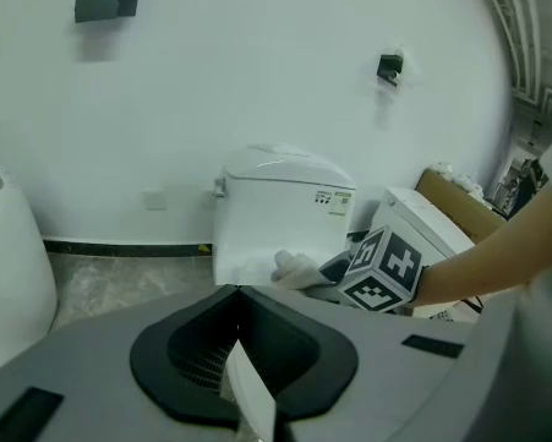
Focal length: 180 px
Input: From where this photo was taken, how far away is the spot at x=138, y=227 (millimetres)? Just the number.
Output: 712
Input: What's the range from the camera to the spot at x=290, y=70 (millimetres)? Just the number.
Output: 558
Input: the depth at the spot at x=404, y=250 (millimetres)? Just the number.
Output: 211
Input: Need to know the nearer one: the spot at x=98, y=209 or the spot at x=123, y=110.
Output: spot at x=123, y=110
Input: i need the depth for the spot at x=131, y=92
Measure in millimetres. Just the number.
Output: 393
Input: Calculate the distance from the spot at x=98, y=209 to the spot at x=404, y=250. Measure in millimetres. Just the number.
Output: 989
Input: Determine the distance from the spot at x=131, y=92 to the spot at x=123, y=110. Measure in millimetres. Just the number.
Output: 72
